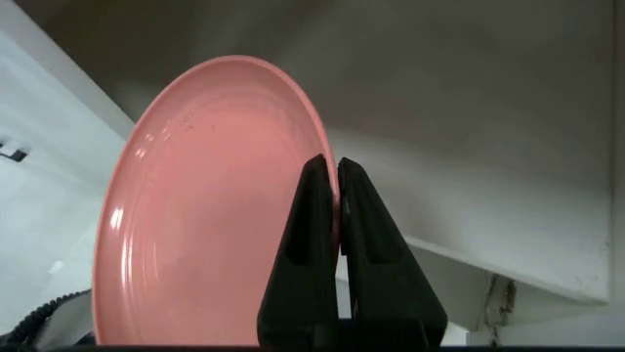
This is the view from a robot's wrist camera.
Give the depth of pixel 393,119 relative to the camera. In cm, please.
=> Roughly 27.4 cm
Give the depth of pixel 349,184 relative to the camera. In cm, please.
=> Roughly 10.3 cm
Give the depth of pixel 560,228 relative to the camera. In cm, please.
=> Roughly 21.1 cm
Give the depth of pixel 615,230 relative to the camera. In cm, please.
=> Roughly 20.4 cm
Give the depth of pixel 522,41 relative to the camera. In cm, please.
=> Roughly 28.5 cm
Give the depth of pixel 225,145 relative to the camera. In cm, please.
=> Roughly 16.0 cm
